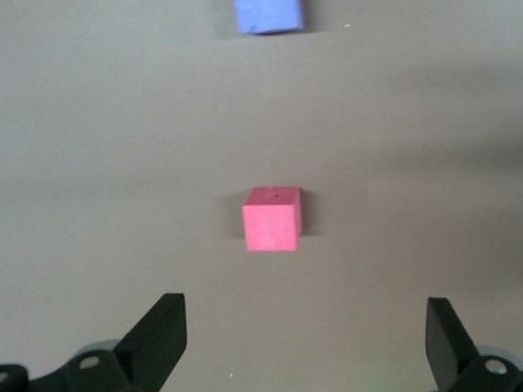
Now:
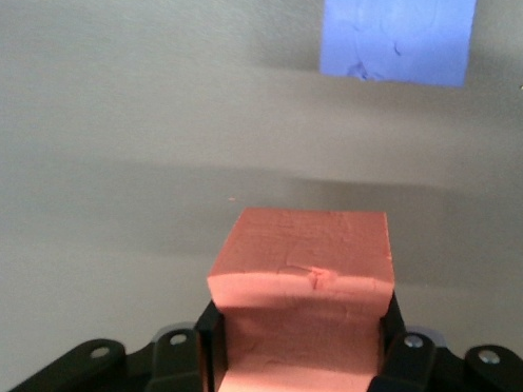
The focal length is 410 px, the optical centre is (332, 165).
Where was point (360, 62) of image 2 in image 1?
[255, 24]
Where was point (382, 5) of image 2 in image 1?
[258, 0]
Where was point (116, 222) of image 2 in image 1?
[167, 135]
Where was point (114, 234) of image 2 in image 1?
[167, 141]
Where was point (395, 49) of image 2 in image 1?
[268, 16]
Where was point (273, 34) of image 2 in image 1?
[225, 23]
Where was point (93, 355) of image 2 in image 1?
on the gripper
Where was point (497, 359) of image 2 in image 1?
on the gripper
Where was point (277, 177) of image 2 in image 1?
[241, 94]
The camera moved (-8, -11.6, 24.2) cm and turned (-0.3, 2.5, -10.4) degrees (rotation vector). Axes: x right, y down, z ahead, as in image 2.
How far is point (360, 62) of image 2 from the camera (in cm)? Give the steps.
Match in image 1: (255, 24)
Lens distortion: small
With the camera's turn undone = (255, 24) rotated by (0.3, -2.5, 10.4) degrees = (264, 7)
Parallax in x = 264 − 360 = -96 px
Pixels from centre = 264 − 332 = -68 px
Depth = (focal length × move right − pixels from centre × move ahead) ÷ parallax = (410 × (-8) − (-68) × 24.2) ÷ (-96) = (-3280 − (-1645.6)) ÷ (-96) = -1634.4 ÷ (-96) = 17.0 cm
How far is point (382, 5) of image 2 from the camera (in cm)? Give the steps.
Match in image 1: (258, 0)
Lens distortion: small
With the camera's turn undone = (258, 0) rotated by (0.3, -2.5, 10.4) degrees = (271, -16)
Parallax in x = 271 − 382 = -111 px
Pixels from centre = 271 − 332 = -61 px
Depth = (focal length × move right − pixels from centre × move ahead) ÷ parallax = (410 × (-8) − (-61) × 24.2) ÷ (-111) = (-3280 − (-1476.2)) ÷ (-111) = -1803.8 ÷ (-111) = 16.3 cm
